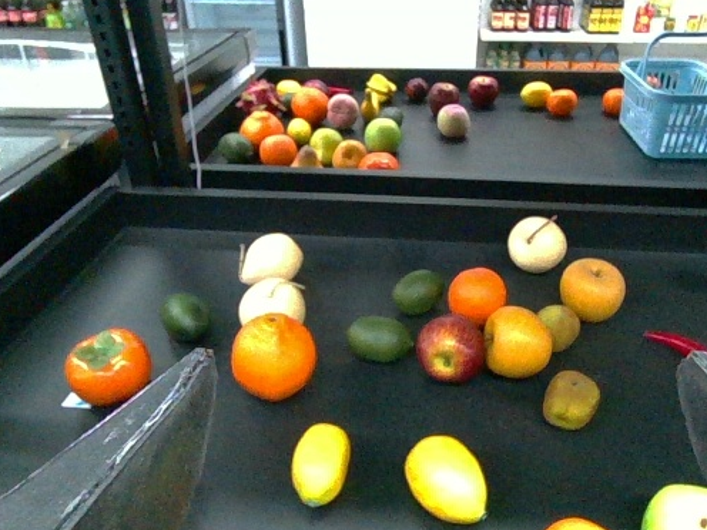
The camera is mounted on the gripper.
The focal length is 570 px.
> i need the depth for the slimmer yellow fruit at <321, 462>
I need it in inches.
22 inches, roughly.
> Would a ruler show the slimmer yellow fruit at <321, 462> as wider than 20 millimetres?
Yep
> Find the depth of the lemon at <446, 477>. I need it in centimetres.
53 centimetres.
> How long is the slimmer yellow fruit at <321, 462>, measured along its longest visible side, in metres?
around 0.08 metres
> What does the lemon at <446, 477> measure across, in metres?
Something like 0.07 metres.
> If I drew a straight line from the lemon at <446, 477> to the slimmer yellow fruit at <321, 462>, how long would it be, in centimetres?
Straight line: 12 centimetres.
